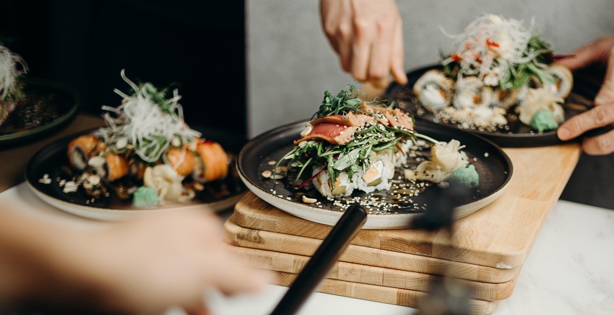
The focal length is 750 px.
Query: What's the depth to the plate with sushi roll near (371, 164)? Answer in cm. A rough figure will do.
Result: Looks like 72 centimetres.
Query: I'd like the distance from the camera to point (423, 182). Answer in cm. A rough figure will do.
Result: Close to 75 centimetres.
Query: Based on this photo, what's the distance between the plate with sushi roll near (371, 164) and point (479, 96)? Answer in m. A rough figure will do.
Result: Looks like 0.32 metres.
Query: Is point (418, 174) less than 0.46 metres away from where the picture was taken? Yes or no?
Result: no
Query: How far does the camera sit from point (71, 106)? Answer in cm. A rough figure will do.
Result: About 99 centimetres from the camera.
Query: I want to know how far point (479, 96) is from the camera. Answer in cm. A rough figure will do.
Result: 99 centimetres, roughly.
